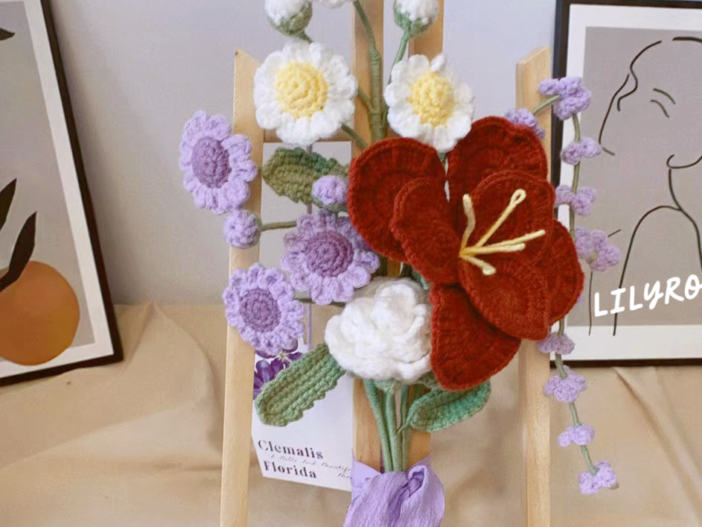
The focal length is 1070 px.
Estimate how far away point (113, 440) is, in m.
0.688
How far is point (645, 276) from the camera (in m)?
0.762
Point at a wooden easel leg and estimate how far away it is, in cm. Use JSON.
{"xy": [534, 399], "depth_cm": 57.0}
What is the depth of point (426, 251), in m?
0.475
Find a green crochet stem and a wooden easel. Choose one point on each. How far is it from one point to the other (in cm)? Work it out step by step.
Green crochet stem: at (563, 318), depth: about 53.0 cm
Wooden easel: at (365, 438), depth: about 55.6 cm
Gap in the image plane: about 11.6 cm
Depth gap = 55.6 - 53.0 = 2.6 cm
Distance = sqrt(gap in the image plane^2 + depth gap^2) = sqrt(11.6^2 + 2.6^2) = 11.9 cm
